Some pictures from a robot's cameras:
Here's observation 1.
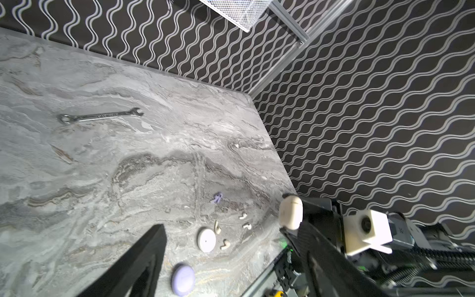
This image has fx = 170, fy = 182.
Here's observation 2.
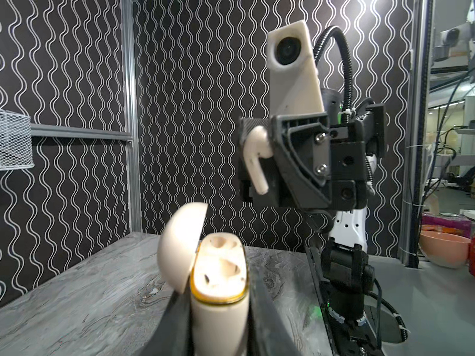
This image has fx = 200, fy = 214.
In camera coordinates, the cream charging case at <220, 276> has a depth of 7.1 centimeters.
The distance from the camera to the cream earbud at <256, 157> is 10.0 centimeters.
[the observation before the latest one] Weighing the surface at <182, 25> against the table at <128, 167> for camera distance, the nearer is the table at <128, 167>.
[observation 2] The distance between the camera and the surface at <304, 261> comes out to 66.7 centimeters.
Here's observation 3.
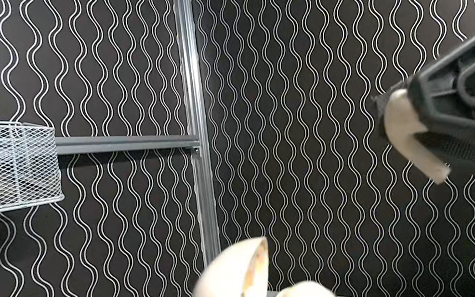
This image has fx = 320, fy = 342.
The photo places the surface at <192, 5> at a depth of 100.4 centimeters.
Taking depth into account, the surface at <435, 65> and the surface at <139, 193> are 81.6 centimeters apart.
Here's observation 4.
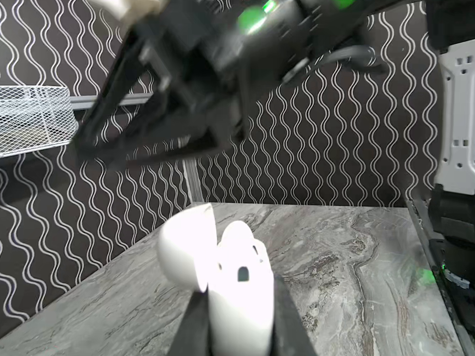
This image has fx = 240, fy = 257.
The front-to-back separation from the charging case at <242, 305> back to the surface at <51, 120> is 38.1 centimeters.
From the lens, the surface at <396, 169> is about 63.7 centimeters away.
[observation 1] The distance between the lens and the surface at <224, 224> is 49.6 centimeters.
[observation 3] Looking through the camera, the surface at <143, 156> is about 86.9 centimeters away.
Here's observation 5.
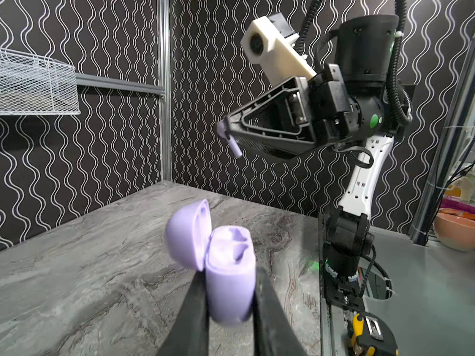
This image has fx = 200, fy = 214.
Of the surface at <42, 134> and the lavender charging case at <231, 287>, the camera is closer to the lavender charging case at <231, 287>.
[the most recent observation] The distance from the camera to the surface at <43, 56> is 46.7 centimeters.
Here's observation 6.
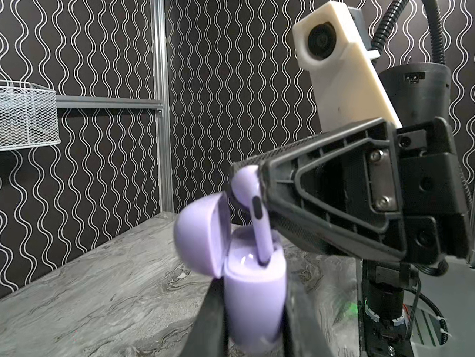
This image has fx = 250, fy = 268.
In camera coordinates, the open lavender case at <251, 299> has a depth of 7.6 centimeters.
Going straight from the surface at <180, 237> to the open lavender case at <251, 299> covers 2.9 centimeters.
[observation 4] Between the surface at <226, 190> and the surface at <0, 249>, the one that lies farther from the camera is the surface at <226, 190>.
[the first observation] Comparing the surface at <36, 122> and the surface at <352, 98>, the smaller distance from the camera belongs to the surface at <36, 122>.
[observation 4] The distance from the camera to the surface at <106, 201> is 69.2 centimeters.
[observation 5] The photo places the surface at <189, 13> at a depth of 77.3 centimeters.
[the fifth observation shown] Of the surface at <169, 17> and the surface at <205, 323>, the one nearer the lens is the surface at <205, 323>.
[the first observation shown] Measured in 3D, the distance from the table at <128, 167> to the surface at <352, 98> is 84.8 centimeters.
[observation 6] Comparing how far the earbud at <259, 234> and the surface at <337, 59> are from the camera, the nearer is the earbud at <259, 234>.
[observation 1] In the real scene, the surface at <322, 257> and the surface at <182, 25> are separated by 66.9 centimeters, point to point.
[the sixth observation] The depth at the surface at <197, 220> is 8.3 centimeters.
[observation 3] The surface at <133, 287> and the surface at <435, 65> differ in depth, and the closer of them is the surface at <435, 65>.
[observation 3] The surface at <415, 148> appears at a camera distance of 10.0 centimeters.
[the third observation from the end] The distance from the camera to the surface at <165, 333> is 41.3 centimeters.
